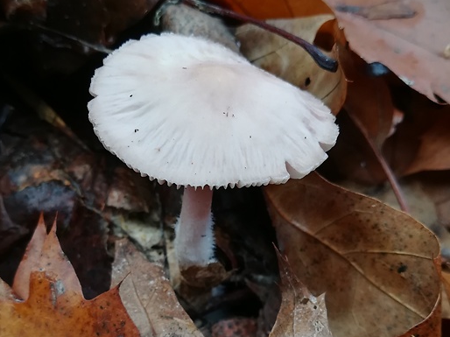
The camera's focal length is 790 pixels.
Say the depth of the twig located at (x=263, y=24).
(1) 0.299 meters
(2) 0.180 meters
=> 2
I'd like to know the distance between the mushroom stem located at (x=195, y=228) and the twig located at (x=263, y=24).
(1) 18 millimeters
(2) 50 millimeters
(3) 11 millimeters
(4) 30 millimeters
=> 2
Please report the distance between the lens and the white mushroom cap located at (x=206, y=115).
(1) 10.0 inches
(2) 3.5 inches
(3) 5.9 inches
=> 3
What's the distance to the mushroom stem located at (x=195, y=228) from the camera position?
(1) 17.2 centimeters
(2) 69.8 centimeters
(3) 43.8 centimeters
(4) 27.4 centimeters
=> 1
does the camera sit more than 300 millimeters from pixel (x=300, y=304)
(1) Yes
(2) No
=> 2
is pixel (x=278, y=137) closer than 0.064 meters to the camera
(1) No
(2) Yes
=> 1
